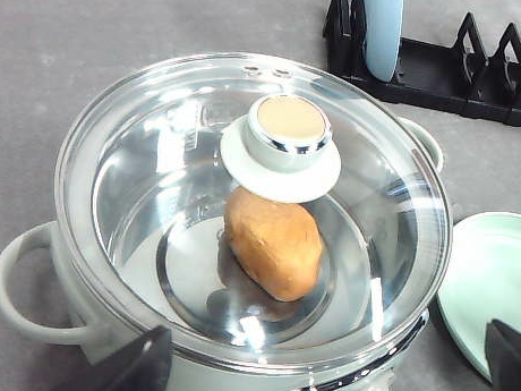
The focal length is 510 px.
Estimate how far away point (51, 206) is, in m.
0.434
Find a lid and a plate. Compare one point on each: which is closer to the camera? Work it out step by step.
Lid: at (146, 179), depth ≈ 36.7 cm
Plate: at (517, 270), depth ≈ 53.4 cm
Compare the depths: 36.7 < 53.4
Answer: lid
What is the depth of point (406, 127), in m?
0.389
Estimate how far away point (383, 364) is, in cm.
29.0
